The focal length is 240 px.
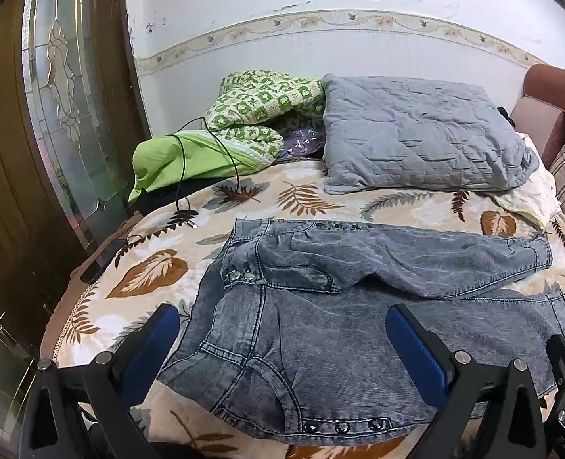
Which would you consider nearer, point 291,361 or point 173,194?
point 291,361

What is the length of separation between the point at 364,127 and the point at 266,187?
1.007 feet

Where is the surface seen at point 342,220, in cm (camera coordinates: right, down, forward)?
(12.3, -1.8, 48.7)

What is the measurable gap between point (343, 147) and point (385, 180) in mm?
133

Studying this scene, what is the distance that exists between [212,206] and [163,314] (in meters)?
0.53

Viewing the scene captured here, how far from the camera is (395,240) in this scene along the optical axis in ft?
1.33

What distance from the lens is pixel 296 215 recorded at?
0.52m

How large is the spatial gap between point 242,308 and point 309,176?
1.494 ft

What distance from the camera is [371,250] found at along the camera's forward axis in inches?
13.75

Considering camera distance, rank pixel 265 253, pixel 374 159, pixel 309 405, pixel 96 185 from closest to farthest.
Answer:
pixel 309 405, pixel 265 253, pixel 374 159, pixel 96 185

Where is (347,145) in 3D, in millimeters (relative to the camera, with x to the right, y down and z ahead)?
(161, -210, 569)

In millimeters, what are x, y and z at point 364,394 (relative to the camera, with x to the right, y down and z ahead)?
(83, 166, 196)

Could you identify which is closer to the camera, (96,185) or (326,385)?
(326,385)

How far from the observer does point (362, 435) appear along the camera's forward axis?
6.29 inches

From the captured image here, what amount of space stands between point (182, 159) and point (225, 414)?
592mm

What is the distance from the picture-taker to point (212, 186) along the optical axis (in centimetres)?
59.8

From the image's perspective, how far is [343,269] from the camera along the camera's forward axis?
30.4 centimetres

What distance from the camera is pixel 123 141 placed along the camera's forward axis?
2.915 feet

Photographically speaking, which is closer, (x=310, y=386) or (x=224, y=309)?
(x=310, y=386)

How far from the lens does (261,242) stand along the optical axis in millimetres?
374

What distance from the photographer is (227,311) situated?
296mm

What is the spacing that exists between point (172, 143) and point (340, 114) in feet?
1.50

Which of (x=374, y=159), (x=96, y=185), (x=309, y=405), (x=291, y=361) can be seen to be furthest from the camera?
(x=96, y=185)
